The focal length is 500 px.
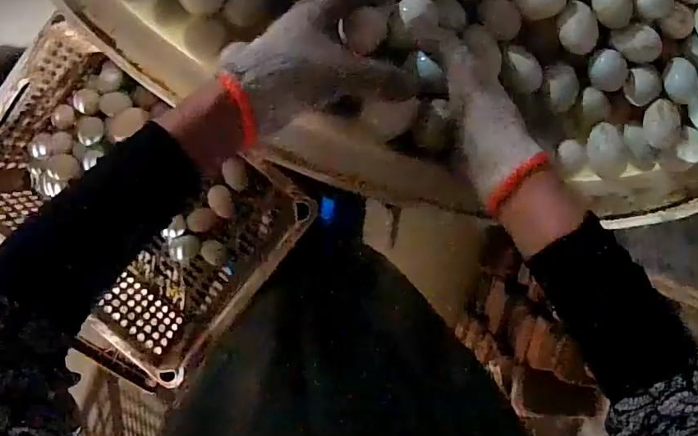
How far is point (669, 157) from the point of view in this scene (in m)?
0.423

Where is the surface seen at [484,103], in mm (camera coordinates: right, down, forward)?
(92, -79, 327)

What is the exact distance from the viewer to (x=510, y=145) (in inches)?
12.85

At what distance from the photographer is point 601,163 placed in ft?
1.373

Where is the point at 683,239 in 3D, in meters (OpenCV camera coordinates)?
(0.545, 0.016, 0.688)

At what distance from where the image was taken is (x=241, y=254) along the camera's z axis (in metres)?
0.767

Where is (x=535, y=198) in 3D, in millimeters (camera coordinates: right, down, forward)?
(126, -15, 325)

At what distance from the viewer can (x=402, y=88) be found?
36.0 cm

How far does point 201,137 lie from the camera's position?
0.909 ft

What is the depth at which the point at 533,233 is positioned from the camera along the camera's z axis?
32.8 cm

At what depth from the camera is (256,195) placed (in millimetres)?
761

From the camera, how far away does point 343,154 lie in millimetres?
375
